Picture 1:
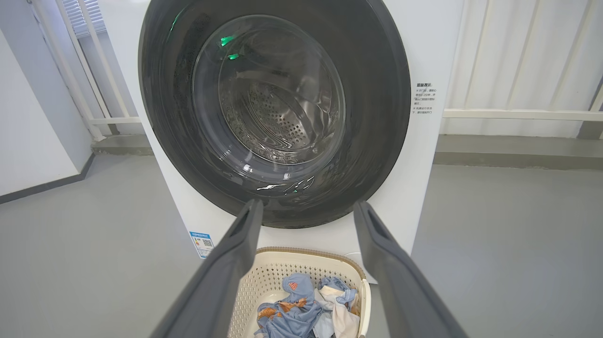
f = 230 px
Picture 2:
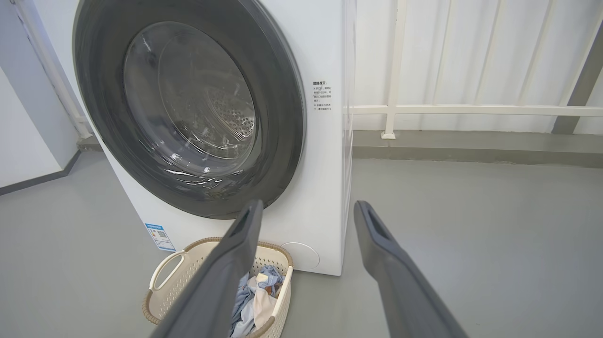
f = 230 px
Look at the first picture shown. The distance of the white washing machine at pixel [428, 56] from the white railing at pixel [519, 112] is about 1087 mm.
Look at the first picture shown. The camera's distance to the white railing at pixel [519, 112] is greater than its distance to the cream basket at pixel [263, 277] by 451 mm.
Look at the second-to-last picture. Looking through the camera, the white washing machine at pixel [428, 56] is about 316 mm away.
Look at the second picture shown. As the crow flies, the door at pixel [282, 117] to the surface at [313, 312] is 452 mm.
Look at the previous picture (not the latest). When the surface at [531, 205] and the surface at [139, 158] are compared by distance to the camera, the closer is the surface at [531, 205].
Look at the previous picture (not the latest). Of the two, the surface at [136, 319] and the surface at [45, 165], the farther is the surface at [45, 165].
